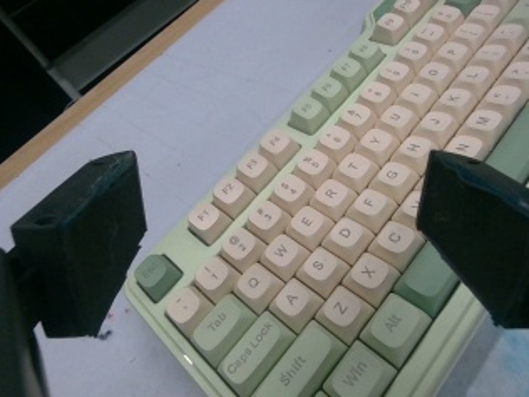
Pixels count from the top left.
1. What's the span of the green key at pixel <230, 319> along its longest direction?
26 millimetres
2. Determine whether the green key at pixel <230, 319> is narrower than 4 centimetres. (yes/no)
Yes
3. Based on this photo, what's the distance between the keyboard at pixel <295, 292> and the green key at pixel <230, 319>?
31 millimetres
